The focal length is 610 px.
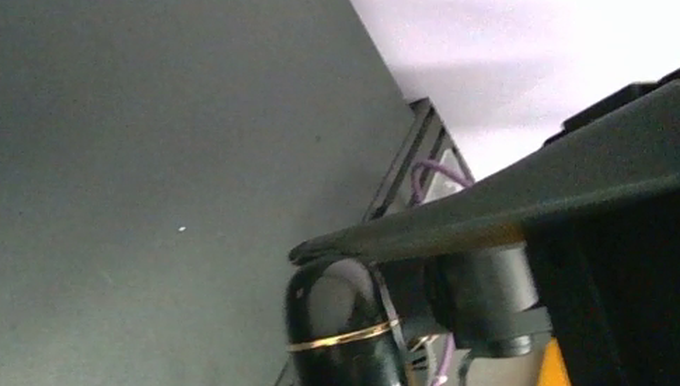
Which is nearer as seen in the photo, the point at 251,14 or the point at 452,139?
the point at 251,14

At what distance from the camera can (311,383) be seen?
11.8 cm

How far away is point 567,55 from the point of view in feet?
2.175

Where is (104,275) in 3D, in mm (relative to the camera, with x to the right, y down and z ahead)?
(-126, 44, 316)

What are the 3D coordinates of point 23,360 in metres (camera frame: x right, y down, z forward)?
(-0.145, 0.077, 0.270)

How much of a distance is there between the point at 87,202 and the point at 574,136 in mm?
261

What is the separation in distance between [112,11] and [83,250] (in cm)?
15.5

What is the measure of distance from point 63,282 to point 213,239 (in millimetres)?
112

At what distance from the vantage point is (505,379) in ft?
2.295

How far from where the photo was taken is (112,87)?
35.0 cm

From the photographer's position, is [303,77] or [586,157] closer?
[586,157]

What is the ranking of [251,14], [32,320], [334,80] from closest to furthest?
[32,320] < [251,14] < [334,80]

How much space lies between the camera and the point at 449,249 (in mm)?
152

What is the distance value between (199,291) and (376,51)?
0.386 metres

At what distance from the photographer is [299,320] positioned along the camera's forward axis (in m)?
0.120

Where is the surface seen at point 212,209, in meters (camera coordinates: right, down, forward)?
(-0.084, 0.011, 0.395)

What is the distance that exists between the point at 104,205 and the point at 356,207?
0.863 ft

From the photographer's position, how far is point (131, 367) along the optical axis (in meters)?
0.318

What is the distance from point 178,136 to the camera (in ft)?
1.270

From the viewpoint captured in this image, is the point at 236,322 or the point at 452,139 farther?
the point at 452,139

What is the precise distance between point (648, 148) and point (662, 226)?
21 millimetres

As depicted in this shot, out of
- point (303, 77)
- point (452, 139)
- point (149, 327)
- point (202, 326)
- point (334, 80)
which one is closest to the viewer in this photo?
point (149, 327)

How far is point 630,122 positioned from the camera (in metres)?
0.132
